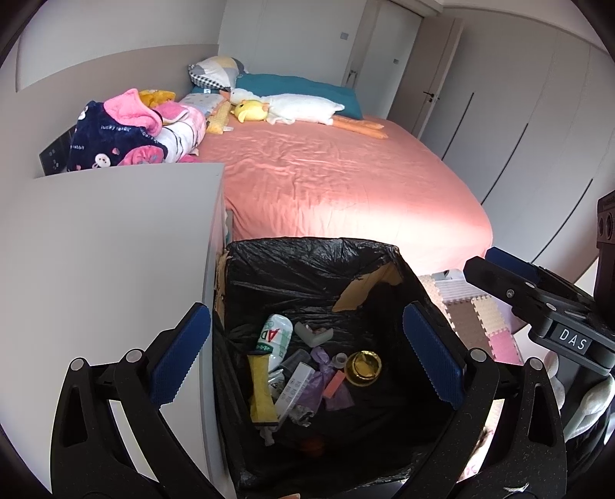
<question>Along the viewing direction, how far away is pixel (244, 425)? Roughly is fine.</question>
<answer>around 8 inches</answer>
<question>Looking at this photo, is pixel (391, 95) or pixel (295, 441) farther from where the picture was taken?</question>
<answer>pixel (391, 95)</answer>
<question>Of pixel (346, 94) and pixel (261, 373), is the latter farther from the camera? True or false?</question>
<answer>false</answer>
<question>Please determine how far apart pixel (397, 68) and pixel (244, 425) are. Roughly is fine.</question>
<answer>around 187 inches</answer>
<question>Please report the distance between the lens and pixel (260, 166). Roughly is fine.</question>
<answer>around 36 inches</answer>
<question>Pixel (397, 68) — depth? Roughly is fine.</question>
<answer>around 123 inches</answer>
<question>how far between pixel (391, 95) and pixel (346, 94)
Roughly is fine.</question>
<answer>around 104 inches</answer>
